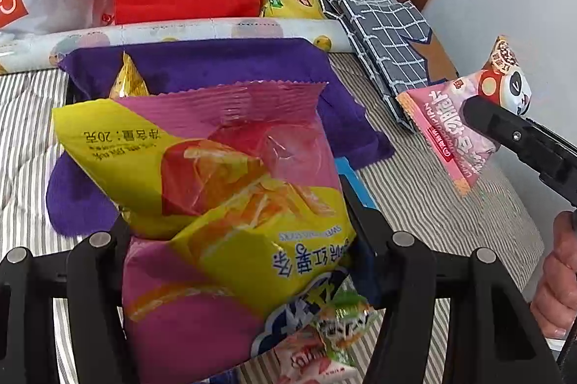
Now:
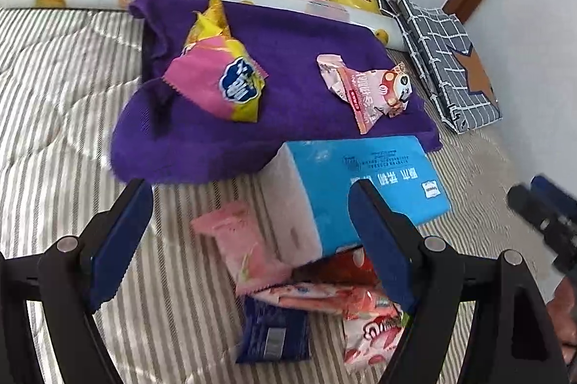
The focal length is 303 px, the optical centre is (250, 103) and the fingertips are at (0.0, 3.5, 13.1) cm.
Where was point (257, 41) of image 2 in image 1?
[184, 76]
